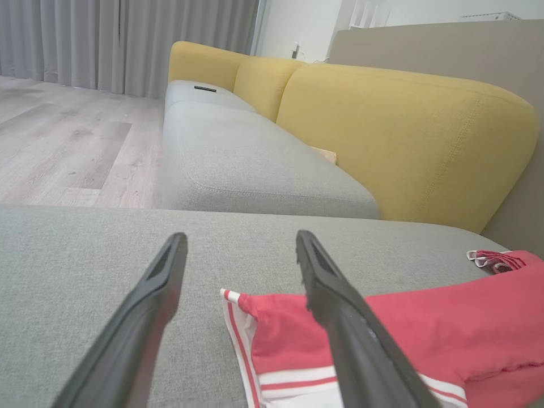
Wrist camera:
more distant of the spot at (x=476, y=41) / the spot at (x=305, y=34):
The spot at (x=305, y=34)
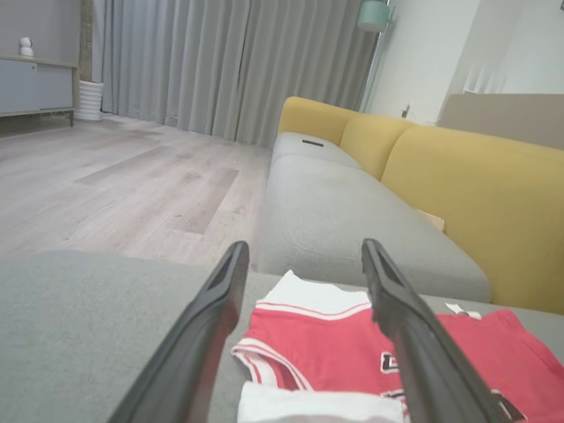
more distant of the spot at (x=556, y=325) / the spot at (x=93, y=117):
The spot at (x=93, y=117)
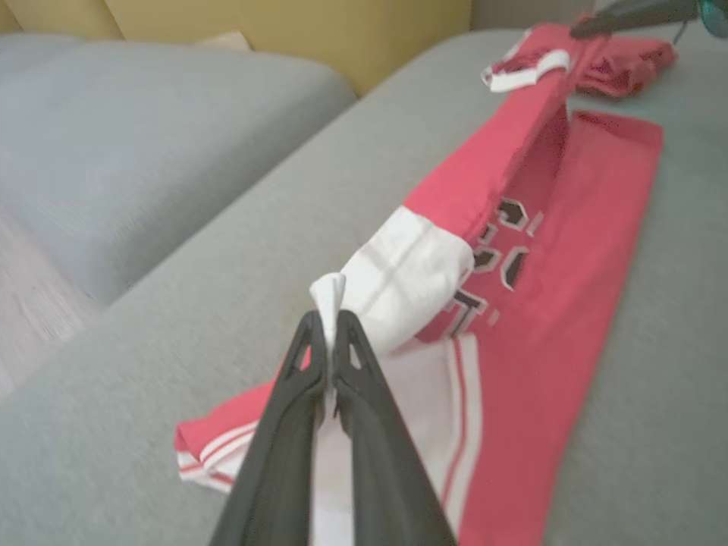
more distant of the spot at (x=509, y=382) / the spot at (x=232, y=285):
The spot at (x=232, y=285)
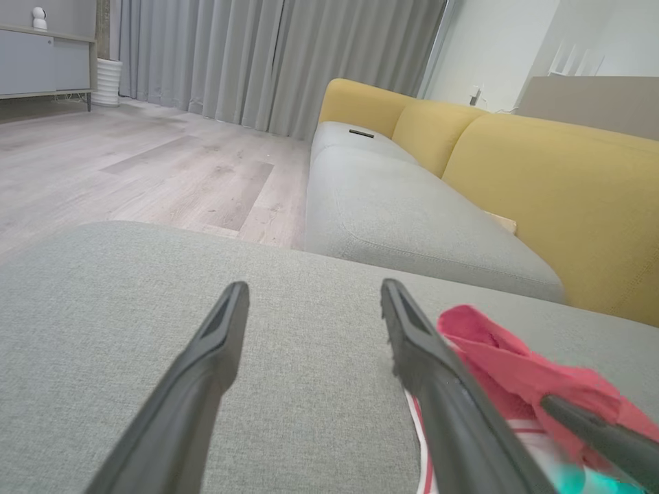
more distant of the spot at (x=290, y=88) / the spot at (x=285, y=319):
The spot at (x=290, y=88)
